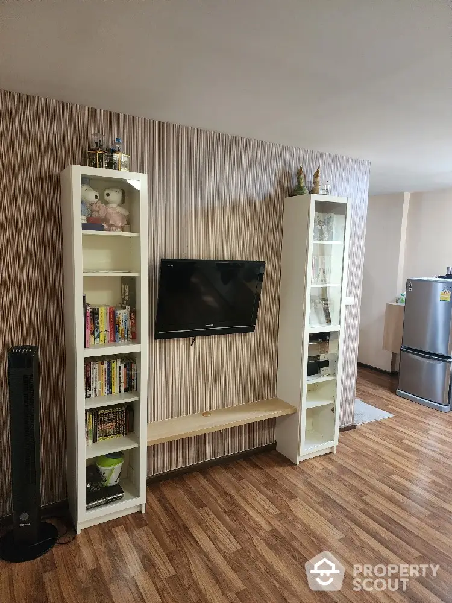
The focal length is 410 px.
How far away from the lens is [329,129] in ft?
9.64

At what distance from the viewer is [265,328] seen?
349 centimetres

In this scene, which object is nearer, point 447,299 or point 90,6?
point 90,6

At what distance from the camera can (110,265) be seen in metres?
2.71

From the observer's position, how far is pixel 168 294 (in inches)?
112

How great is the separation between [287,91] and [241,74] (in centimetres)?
33

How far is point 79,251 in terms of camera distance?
233 centimetres

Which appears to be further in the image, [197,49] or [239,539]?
[239,539]

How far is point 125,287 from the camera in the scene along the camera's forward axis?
2715mm

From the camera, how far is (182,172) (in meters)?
2.96

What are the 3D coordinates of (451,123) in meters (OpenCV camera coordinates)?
(1.49, -1.17, 2.69)

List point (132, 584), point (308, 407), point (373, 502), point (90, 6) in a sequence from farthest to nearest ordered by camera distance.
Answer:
point (308, 407)
point (373, 502)
point (132, 584)
point (90, 6)

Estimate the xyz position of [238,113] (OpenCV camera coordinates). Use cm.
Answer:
(8, -121, 264)

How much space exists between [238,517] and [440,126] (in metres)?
2.95

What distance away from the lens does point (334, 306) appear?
3.50 m

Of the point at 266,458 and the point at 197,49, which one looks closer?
the point at 197,49

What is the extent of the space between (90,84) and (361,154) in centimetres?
240

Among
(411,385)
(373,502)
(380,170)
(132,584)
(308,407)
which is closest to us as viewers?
(132,584)

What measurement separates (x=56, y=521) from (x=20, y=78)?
263 centimetres

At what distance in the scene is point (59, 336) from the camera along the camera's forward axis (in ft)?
8.61

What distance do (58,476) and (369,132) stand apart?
3.22 m

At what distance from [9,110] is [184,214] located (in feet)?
4.03

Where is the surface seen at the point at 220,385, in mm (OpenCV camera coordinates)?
(-46, 679, 3305)
